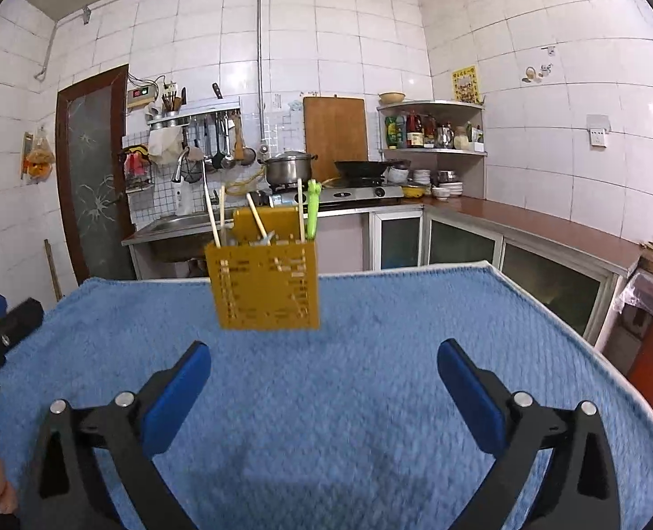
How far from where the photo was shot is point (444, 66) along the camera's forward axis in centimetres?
156.3

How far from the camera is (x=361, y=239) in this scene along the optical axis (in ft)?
4.636

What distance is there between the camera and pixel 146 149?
4.072ft

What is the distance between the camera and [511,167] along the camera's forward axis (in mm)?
1308

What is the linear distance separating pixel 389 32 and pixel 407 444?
2403mm

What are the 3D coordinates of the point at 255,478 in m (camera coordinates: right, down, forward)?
(-0.057, 0.176, 0.171)

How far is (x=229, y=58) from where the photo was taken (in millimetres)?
1320

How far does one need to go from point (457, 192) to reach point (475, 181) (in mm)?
151

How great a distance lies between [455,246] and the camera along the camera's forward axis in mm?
1225

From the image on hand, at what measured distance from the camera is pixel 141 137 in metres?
1.320

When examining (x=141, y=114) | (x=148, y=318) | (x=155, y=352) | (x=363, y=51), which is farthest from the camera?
(x=363, y=51)

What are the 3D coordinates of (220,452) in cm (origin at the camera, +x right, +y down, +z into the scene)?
(-9.5, 17.0, 19.3)

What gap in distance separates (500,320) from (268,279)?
14.04 inches

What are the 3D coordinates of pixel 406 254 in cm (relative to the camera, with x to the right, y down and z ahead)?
(44.0, -5.6, 146.6)

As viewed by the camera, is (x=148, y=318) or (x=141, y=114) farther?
(x=141, y=114)

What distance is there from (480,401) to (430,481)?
0.539 feet

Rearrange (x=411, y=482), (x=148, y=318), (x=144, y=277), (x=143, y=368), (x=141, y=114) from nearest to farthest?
1. (x=411, y=482)
2. (x=143, y=368)
3. (x=148, y=318)
4. (x=144, y=277)
5. (x=141, y=114)

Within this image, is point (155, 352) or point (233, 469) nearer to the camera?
point (233, 469)

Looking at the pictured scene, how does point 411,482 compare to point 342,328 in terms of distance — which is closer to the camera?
point 411,482

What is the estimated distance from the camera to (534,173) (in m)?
1.161

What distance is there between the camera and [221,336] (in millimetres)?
369

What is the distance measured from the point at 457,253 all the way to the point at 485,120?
3.227 feet

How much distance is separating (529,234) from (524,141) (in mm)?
818
